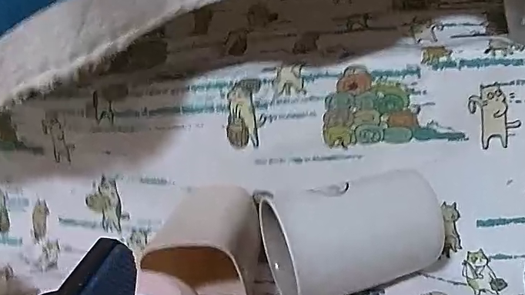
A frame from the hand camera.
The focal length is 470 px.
> If the beige cup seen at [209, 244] is towed to the left on screen, is it being pulled toward the white mug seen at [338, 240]? Format: JSON
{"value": "no"}
> From the camera's view, is it untrue that the white mug is not to the right of the beige cup? Format: JSON
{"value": "yes"}
